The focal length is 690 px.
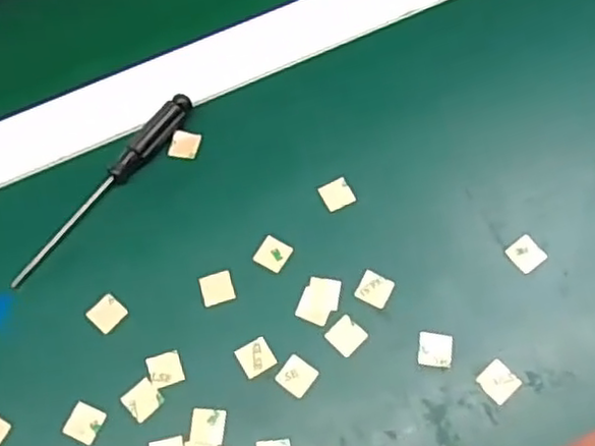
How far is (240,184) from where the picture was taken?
0.375 m

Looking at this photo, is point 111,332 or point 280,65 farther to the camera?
point 280,65

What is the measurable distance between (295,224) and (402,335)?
3.13 inches

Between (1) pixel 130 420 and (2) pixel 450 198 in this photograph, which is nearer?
(1) pixel 130 420

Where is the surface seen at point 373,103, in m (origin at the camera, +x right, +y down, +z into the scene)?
(0.042, -0.067, 0.387)

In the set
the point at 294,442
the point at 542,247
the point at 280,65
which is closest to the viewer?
the point at 294,442

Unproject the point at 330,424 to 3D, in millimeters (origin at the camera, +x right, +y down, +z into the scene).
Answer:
(15, 93, 321)

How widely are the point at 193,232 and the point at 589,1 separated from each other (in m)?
0.279

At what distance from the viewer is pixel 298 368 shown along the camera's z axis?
331 mm

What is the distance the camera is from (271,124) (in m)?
0.385

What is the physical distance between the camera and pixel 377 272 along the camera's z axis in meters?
0.350

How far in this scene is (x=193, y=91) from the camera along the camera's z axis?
1.288ft

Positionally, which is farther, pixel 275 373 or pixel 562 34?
pixel 562 34

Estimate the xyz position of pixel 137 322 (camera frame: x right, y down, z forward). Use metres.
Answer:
(-0.079, 0.049, 0.346)

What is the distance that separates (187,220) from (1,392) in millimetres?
123

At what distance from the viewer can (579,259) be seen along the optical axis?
34.7cm

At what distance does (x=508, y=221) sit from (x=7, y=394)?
0.263m

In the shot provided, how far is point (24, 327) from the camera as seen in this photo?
34.7 centimetres

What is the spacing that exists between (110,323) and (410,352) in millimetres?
148

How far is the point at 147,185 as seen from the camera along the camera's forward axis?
37.7 cm

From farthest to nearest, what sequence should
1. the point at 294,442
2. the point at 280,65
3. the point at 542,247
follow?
the point at 280,65 > the point at 542,247 > the point at 294,442

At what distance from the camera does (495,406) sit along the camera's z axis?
319mm

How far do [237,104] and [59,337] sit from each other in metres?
0.156
